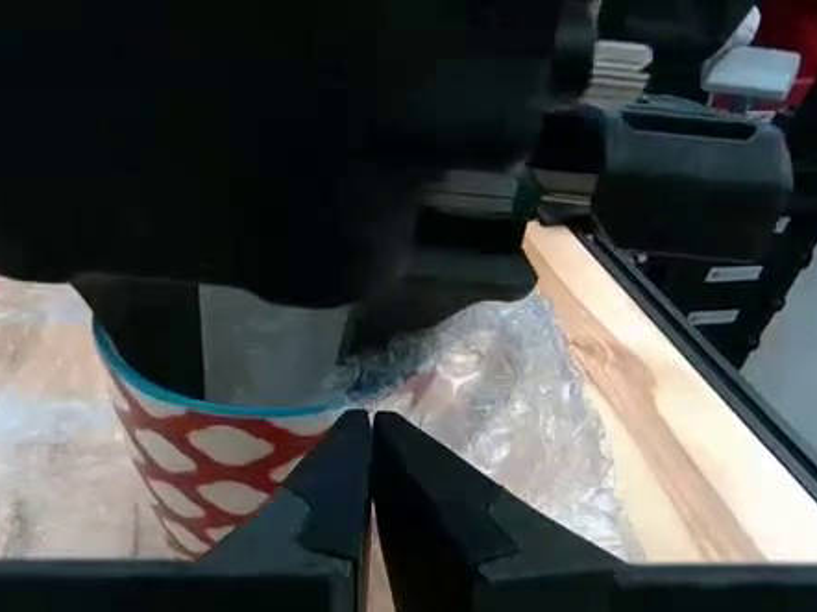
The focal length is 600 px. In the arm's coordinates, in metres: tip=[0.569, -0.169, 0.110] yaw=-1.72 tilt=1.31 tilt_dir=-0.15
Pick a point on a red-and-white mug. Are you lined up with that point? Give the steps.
Red-and-white mug: pixel (211, 468)
Going straight down, the gripper lands: below the picture
Error right in the picture ≈ -0.037 m
Error up in the picture ≈ 0.022 m
Picture right, in the arm's axes = (cos(yaw), sin(yaw)) = (cos(-1.72), sin(-1.72)) = (-0.149, -0.989)
Picture up, in the arm's axes = (-sin(yaw), cos(yaw)) = (0.989, -0.149)
Move = error right × picture right + error up × picture up = -0.037 × (-0.149, -0.989) + 0.022 × (0.989, -0.149) = (0.027, 0.033) m
Target = tip + move = (0.569, -0.169) + (0.027, 0.033) = (0.596, -0.136) m
Length of the move = √(0.027² + 0.033²) = 0.043 m
Lined up (within 0.02 m)? 0.043 ≥ 0.02, so no
